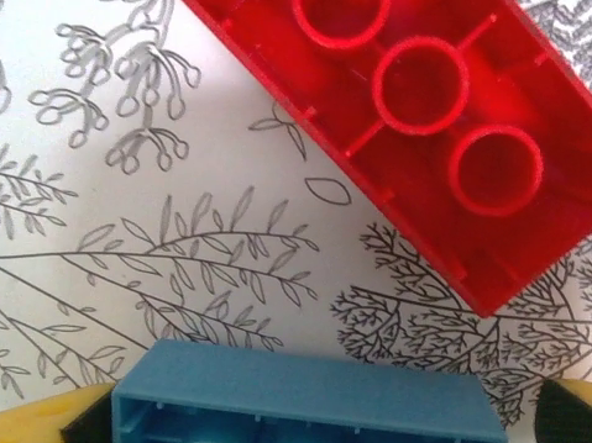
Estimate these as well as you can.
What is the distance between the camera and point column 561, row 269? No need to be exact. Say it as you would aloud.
eighty-nine millimetres
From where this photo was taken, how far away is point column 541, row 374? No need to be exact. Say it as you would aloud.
ninety-four millimetres
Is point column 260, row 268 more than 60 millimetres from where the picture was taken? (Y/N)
Y
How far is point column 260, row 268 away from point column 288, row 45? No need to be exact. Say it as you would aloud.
forty-two millimetres
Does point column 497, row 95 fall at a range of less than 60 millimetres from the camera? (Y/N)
N
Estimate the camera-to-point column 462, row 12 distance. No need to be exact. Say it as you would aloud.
seventy millimetres
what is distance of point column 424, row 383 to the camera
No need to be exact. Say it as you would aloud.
ninety-one millimetres
